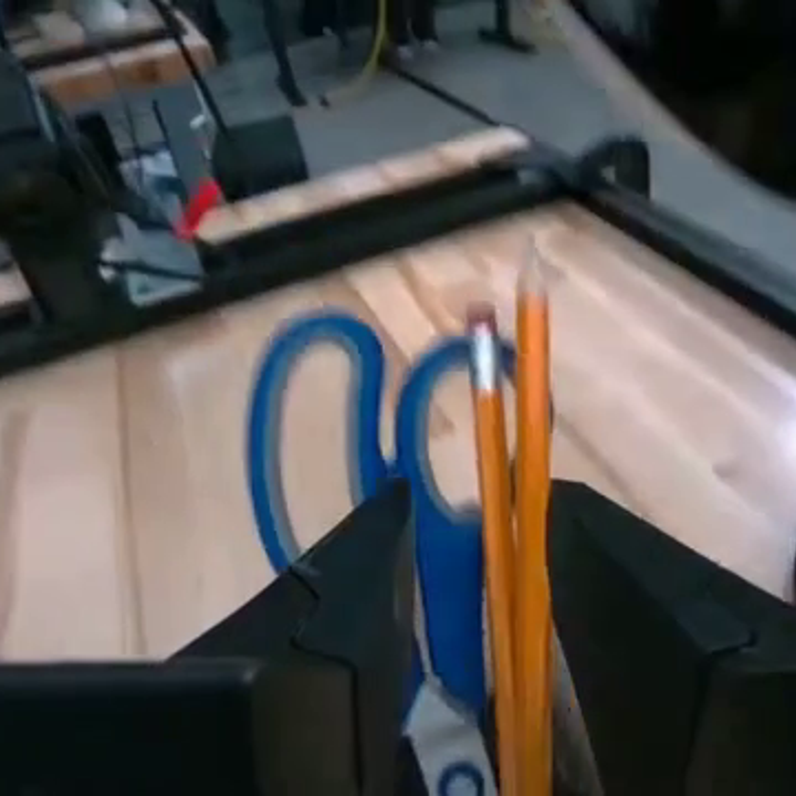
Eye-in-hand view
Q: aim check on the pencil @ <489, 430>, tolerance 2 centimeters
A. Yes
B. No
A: A
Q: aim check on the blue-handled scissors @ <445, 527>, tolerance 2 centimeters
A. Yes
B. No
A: B
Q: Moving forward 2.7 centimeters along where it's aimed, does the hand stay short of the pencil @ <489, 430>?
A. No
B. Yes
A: B
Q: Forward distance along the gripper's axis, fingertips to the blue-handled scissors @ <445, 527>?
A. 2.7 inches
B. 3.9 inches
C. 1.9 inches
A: C
